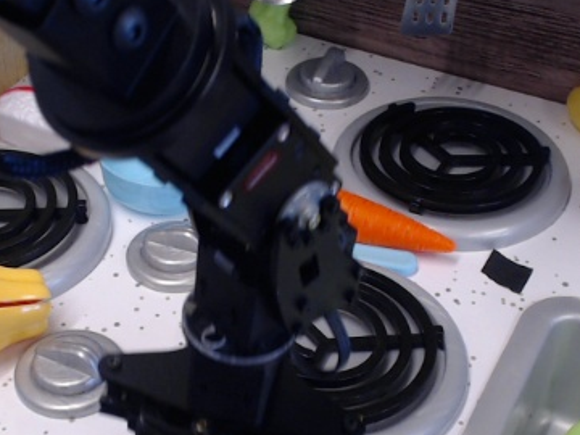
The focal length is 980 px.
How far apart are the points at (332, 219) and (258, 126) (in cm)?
4.8
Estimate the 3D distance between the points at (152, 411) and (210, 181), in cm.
14.7
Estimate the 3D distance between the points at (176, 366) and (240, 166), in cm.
14.0
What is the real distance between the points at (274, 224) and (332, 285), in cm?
4.7
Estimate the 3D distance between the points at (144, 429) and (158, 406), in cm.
1.0
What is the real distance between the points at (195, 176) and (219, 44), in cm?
5.3
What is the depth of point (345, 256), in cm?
30.6
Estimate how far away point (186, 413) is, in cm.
38.1
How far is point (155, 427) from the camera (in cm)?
37.1
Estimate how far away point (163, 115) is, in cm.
20.5
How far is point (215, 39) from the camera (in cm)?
20.4
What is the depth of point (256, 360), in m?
0.321
